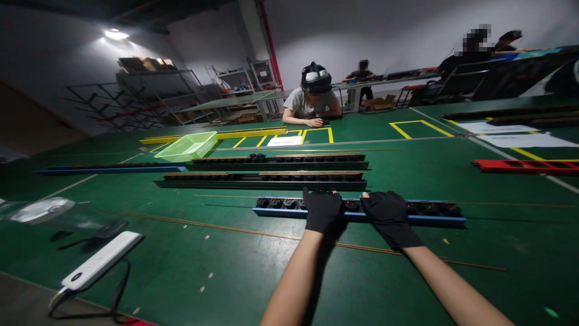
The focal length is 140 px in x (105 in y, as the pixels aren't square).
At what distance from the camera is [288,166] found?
612mm

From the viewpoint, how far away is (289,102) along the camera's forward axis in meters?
1.077

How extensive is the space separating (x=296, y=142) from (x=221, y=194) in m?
0.546

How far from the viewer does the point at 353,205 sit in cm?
36.2

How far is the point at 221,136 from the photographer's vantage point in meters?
1.092

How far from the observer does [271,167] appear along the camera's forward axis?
621 mm

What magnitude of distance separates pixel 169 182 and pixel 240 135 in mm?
611

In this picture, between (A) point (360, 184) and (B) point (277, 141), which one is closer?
(A) point (360, 184)

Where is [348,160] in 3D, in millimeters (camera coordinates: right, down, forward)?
(220, -10, 555)

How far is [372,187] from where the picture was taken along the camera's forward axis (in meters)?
0.476

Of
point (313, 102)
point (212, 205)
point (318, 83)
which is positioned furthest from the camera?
point (313, 102)

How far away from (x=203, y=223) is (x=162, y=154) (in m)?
0.733

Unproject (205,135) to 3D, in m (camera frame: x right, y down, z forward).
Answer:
(-0.716, -0.298, 1.162)

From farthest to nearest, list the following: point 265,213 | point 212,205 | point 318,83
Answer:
point 318,83, point 212,205, point 265,213

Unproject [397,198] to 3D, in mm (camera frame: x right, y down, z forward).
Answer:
(252, 116, 339)

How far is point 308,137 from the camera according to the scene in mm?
906

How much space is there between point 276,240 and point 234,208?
0.690 ft

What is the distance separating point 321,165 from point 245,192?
33.2cm

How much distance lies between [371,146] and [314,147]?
0.895 ft

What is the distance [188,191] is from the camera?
61.6cm

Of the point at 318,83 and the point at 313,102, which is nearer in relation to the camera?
the point at 318,83

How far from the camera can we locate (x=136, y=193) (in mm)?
667
